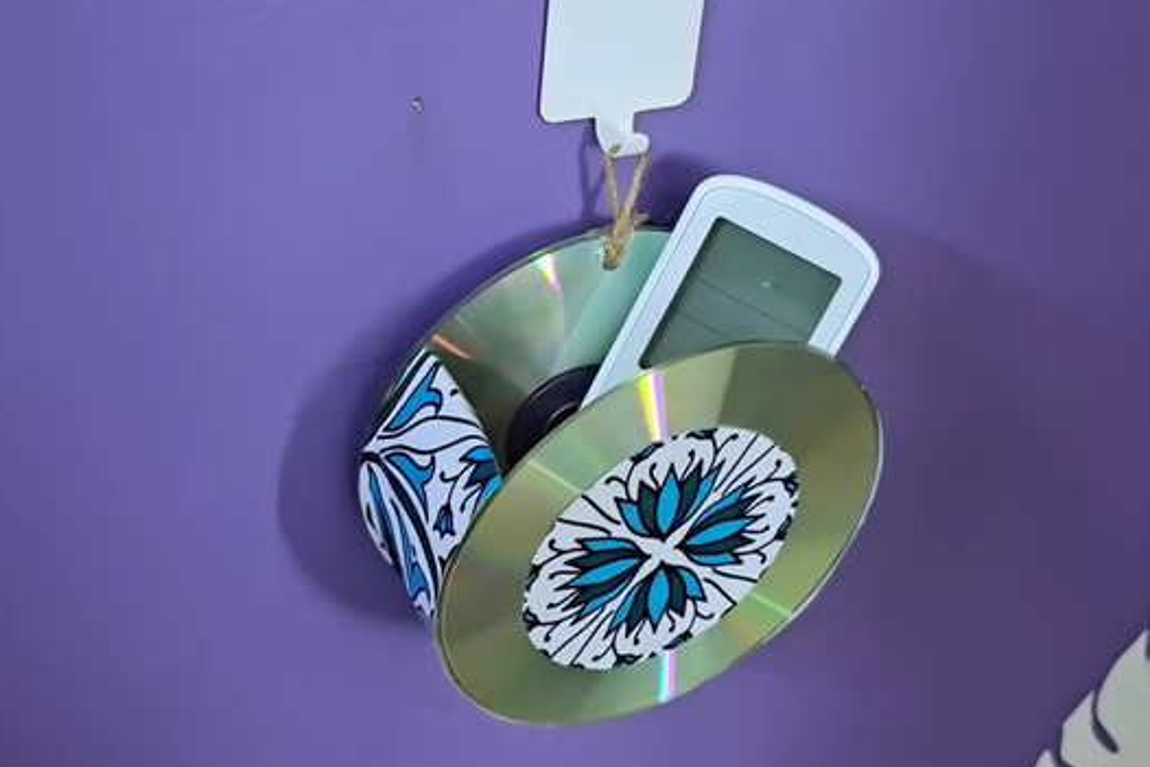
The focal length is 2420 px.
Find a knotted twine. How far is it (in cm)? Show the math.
Position in the image: (622, 208)
Opposite edges: (615, 267), (622, 147)
Size in pixels = sqrt((622 - 615)^2 + (267 - 147)^2) = 120 px
True size: about 3.0 cm
Distance from the camera = focal length * true size / size in pixels = 2420 * 3.0 / 120 = 60.5 cm
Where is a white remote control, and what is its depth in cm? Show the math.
Position in the image: (744, 280)
Opposite edges: (589, 390), (858, 234)
Size in pixels = sqrt((858 - 589)^2 + (390 - 234)^2) = 311 px
True size: about 7.7 cm
Distance from the camera = focal length * true size / size in pixels = 2420 * 7.7 / 311 = 59.9 cm
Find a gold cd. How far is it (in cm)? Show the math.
Position in the image: (659, 534)
Opposite edges: (458, 682), (860, 385)
Size in pixels = sqrt((860 - 458)^2 + (682 - 385)^2) = 500 px
True size: about 12.3 cm
Distance from the camera = focal length * true size / size in pixels = 2420 * 12.3 / 500 = 59.5 cm
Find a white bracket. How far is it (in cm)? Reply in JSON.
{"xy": [624, 27], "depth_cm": 59.1}
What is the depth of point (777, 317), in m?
0.597
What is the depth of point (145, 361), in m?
0.593
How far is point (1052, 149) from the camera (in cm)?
65.6
